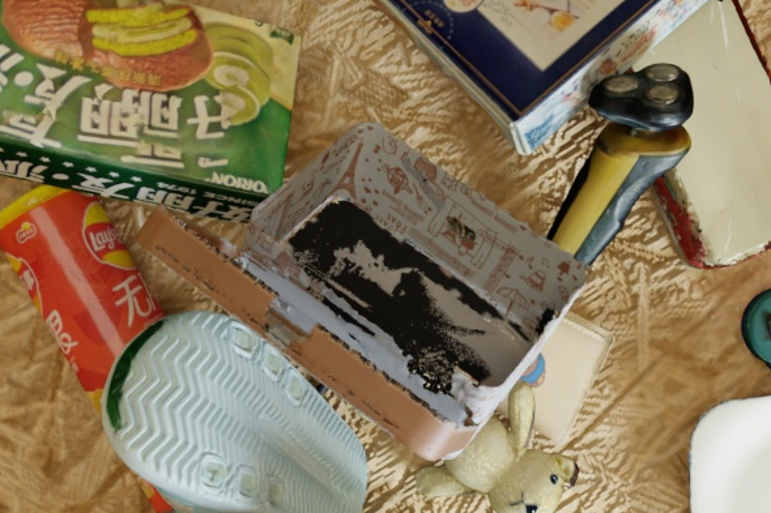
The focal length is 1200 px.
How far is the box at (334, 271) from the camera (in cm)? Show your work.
Edges: (154, 211), (467, 446)
Physical size ~ 21.6 cm
Size in the image = sqrt((467 - 154)**2 + (446 - 211)**2) = 391 px
Depth = focal length * physical size / size in the image = 1200 * 21.6 / 391 = 66.3 cm
